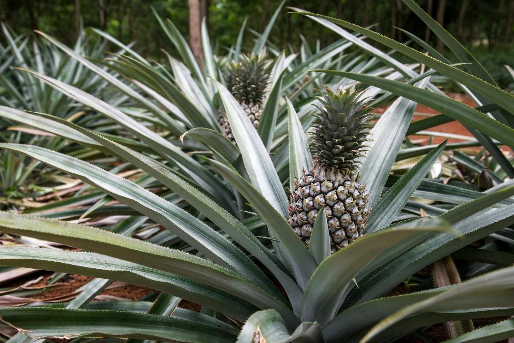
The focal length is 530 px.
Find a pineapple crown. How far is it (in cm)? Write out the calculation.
Position in the image: (340, 129)
Opposite edges: (337, 169), (346, 89)
Size in pixels = √((346 − 337)² + (169 − 89)²) = 81 px
True size ≈ 12.6 cm
Distance = focal length × true size ÷ size in pixels = 530 × 12.6 ÷ 81 = 82.4 cm
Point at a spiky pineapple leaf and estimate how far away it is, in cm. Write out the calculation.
Position in the image: (205, 208)
Opposite edges: (55, 118), (299, 290)
Size in pixels = √((299 − 55)² + (290 − 118)²) = 299 px
True size ≈ 43.2 cm
Distance = focal length × true size ÷ size in pixels = 530 × 43.2 ÷ 299 = 76.6 cm
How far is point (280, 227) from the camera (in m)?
0.726
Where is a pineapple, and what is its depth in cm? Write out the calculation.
Position in the image: (335, 170)
Opposite edges: (332, 251), (346, 89)
Size in pixels = √((346 − 332)² + (251 − 89)²) = 163 px
True size ≈ 25.7 cm
Distance = focal length × true size ÷ size in pixels = 530 × 25.7 ÷ 163 = 83.6 cm
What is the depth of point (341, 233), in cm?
84.4
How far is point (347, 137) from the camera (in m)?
0.826
